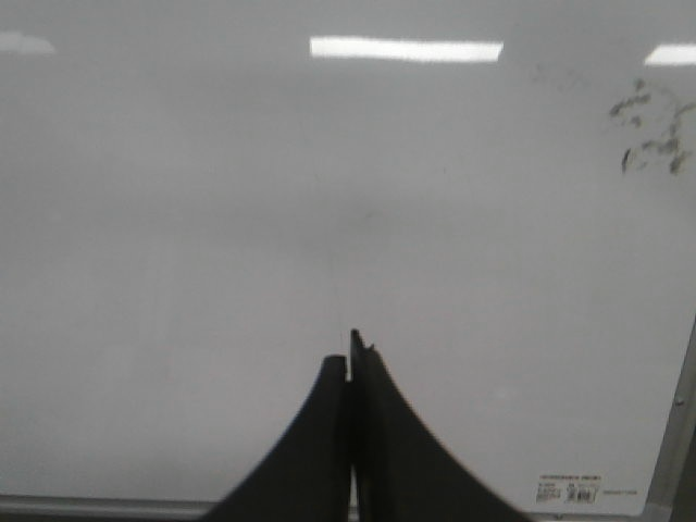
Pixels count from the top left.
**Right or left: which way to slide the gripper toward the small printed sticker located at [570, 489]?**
Right

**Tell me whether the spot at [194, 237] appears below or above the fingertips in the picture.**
Above

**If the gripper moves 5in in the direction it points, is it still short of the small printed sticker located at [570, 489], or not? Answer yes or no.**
Yes

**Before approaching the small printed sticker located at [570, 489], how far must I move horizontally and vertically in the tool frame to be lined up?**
Right 6.6in, down 9.5in

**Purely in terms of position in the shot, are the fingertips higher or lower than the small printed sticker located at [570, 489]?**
Higher

